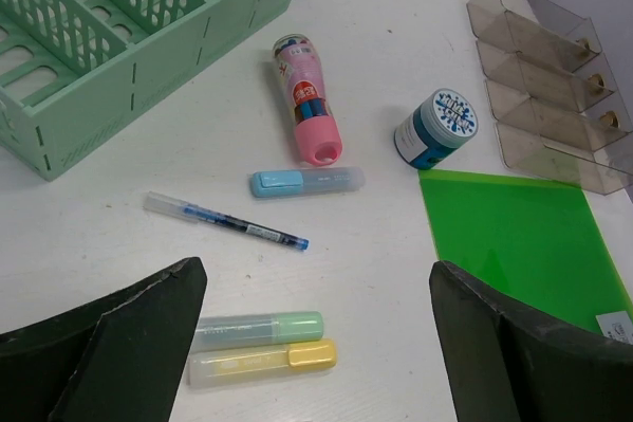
Input: jaws left of the yellow highlighter at (209, 368)?
(A) Yes
(B) No
Output: (B)
Input: Looking at this shot, is the green highlighter at (217, 333) on the right side of the fingertips?
(A) No
(B) Yes
Output: (A)
